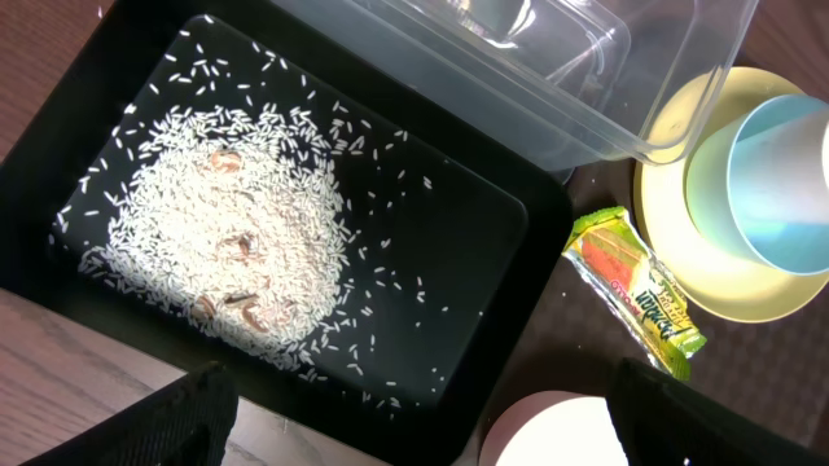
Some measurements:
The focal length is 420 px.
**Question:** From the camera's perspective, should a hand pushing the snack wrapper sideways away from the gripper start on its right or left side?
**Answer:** left

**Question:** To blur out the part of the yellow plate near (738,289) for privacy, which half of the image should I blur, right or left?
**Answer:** right

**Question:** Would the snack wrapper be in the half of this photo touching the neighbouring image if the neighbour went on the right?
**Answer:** yes

